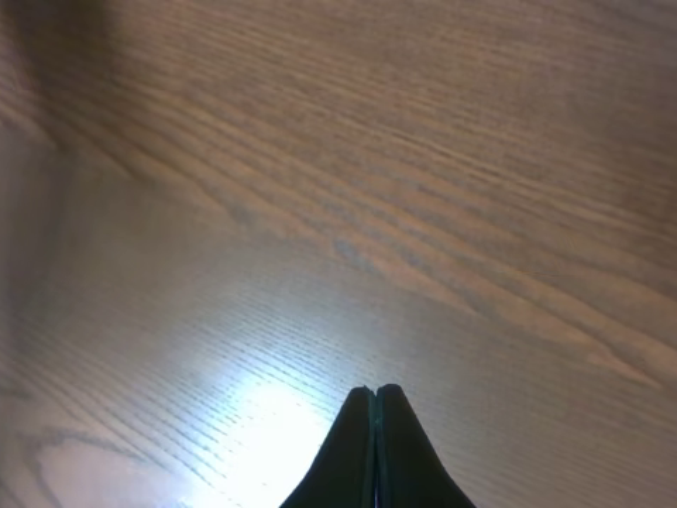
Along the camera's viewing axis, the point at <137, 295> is 34cm out.
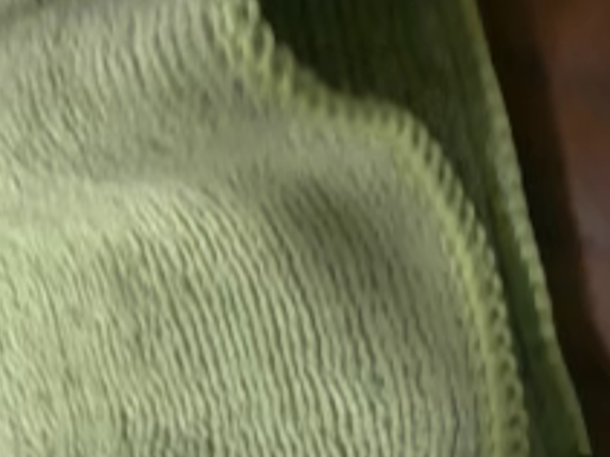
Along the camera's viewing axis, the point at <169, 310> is 13cm out.
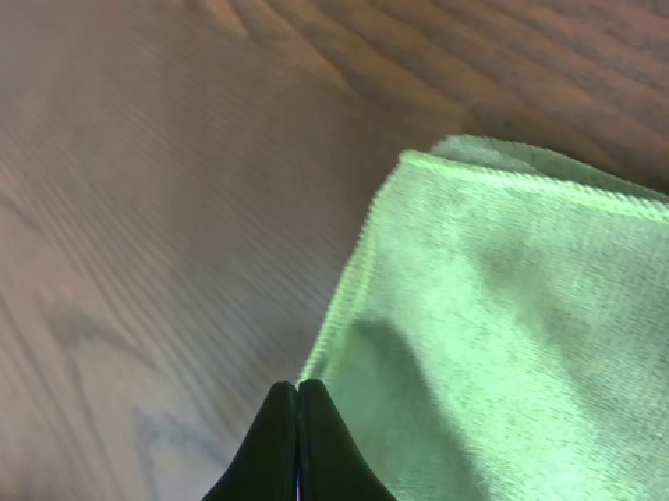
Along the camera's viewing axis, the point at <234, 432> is 22cm out.
